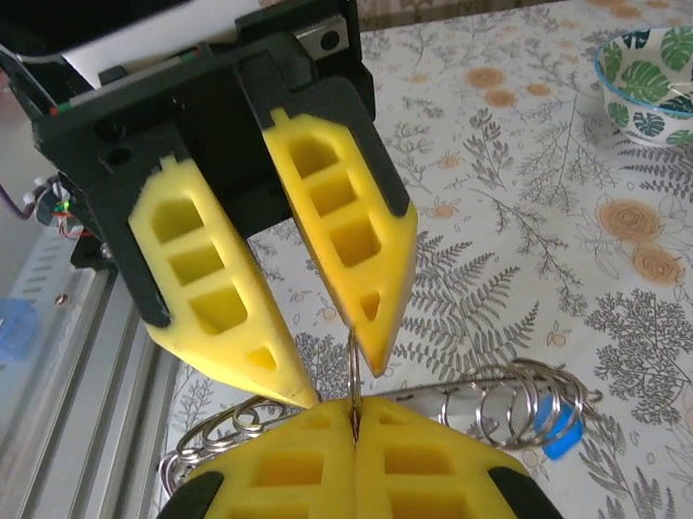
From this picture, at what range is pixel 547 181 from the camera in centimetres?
33.5

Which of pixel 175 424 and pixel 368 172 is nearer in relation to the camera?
pixel 368 172

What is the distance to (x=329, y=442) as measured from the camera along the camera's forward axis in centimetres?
7.1

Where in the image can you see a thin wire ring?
(353, 369)

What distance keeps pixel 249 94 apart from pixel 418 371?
19.6 centimetres

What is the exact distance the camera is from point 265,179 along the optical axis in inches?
5.72

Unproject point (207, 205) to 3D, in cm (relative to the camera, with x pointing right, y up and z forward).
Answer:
(-3.3, 1.3, 10.0)

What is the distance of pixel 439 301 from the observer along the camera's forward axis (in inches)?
11.12

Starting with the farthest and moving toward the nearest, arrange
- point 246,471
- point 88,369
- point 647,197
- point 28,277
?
1. point 28,277
2. point 647,197
3. point 88,369
4. point 246,471

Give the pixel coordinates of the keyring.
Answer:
[510, 390]

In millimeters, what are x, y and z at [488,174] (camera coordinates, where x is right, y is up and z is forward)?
(117, 69, 349)

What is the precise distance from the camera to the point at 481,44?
478mm

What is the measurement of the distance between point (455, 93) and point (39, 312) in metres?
0.415

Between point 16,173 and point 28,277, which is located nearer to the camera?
point 28,277

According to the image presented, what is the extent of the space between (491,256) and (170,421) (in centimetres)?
23.5

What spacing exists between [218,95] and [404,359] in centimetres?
19.5

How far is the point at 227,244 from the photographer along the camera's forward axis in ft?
0.322

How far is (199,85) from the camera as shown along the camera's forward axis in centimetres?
10.9

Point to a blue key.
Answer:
[561, 439]

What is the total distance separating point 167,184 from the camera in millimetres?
102
